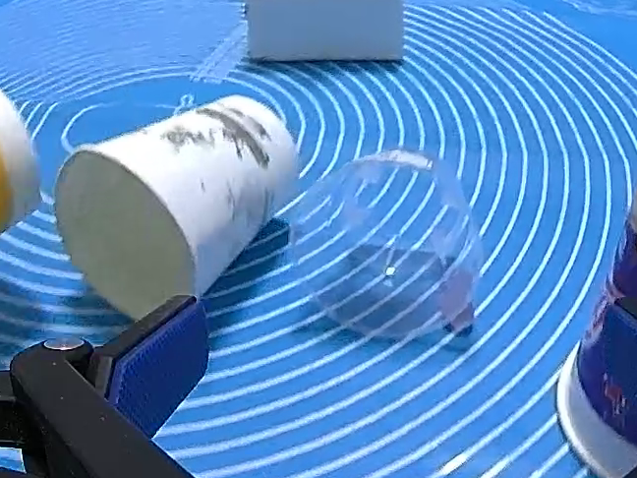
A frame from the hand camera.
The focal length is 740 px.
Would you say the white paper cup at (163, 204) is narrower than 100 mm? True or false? true
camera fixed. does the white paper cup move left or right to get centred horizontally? right
